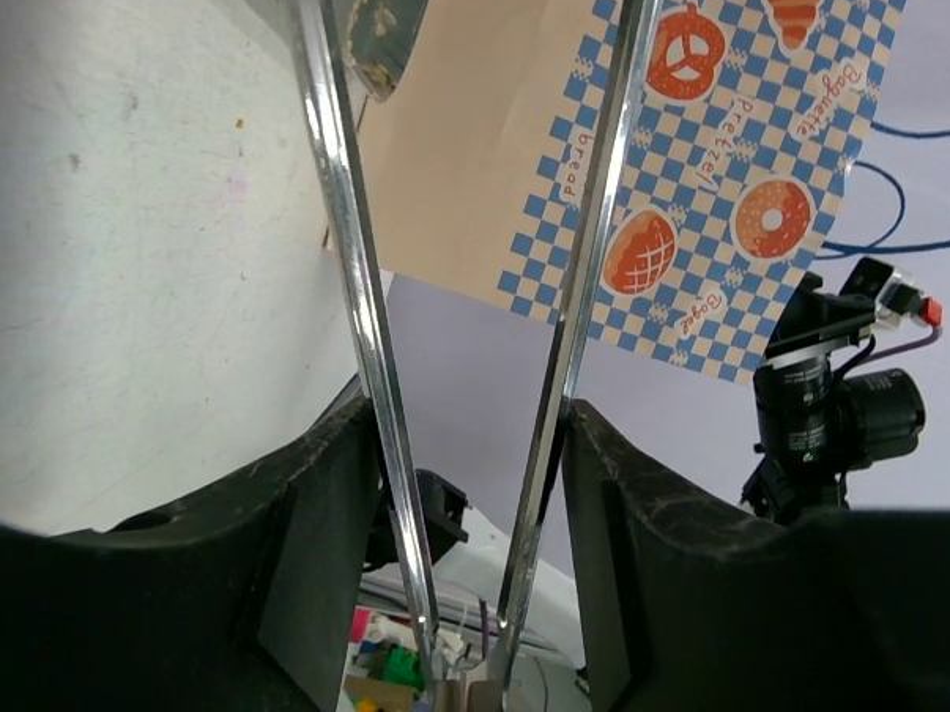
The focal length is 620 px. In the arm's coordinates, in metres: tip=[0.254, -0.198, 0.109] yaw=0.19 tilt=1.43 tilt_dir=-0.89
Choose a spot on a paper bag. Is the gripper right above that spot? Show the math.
Paper bag: at (772, 43)
Going straight down, the gripper lands at: (81, 301)
Gap right in the picture ≈ 0.143 m
Gap up in the picture ≈ -0.258 m, ignoring height (the point only appears above the landing spot because of the viewpoint)
Picture right, in the arm's axes = (cos(yaw), sin(yaw)) = (cos(0.19), sin(0.19)) = (0.982, 0.189)
Picture up, in the arm's axes = (-sin(yaw), cos(yaw)) = (-0.189, 0.982)
Move = gap right · picture right + gap up · picture up = 0.143 · (0.982, 0.189) + (-0.258) · (-0.189, 0.982) = (0.189, -0.226) m
Target = tip + move = (0.254, -0.198) + (0.189, -0.226) = (0.443, -0.424) m
Distance to move = √(0.189² + (-0.226)²) = 0.295 m
Lined up (within 0.02 m)? 0.295 ≥ 0.02, so no
